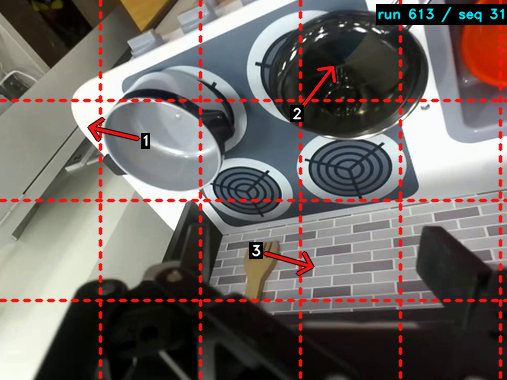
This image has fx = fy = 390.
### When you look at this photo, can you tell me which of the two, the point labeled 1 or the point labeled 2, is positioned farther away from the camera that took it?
the point labeled 1

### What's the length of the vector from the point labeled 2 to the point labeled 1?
12.4 inches

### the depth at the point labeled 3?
18.1 inches

